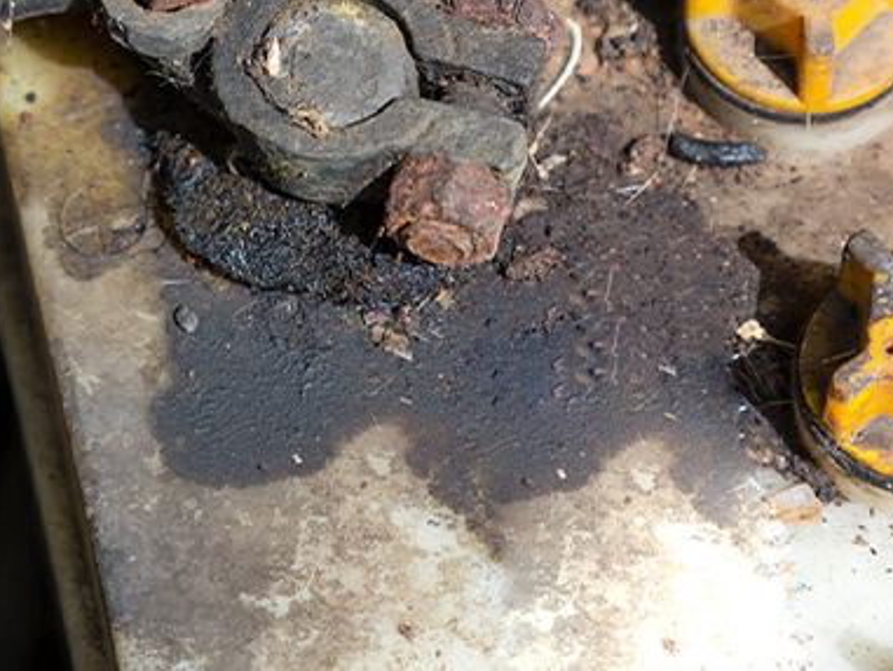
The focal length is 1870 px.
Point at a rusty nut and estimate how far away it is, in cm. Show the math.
Position in the image: (446, 209)
Opposite edges: (390, 193), (505, 226)
Span in pixels = √((505 - 390)² + (226 - 193)²) = 120 px
Actual span ≈ 1.3 cm
Depth = focal length × actual span / span in pixels = 1870 × 1.3 / 120 = 20.3 cm
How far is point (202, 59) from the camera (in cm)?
21.4
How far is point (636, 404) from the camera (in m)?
0.211
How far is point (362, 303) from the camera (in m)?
0.217
